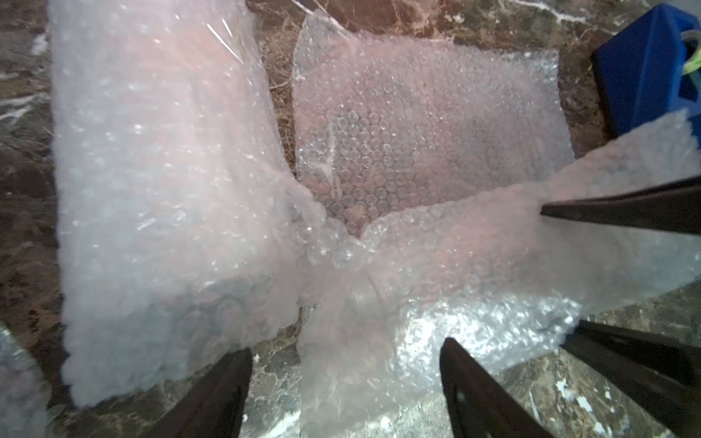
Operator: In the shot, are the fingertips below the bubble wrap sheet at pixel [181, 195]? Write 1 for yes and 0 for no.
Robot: 1
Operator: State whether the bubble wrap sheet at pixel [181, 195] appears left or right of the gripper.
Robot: left
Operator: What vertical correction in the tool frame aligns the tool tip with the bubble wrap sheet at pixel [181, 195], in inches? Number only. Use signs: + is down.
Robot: -2.0
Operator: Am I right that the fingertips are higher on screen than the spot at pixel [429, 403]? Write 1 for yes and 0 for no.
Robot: 1
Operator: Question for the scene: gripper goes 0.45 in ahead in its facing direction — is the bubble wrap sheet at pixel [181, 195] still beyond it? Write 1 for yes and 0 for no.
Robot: 1
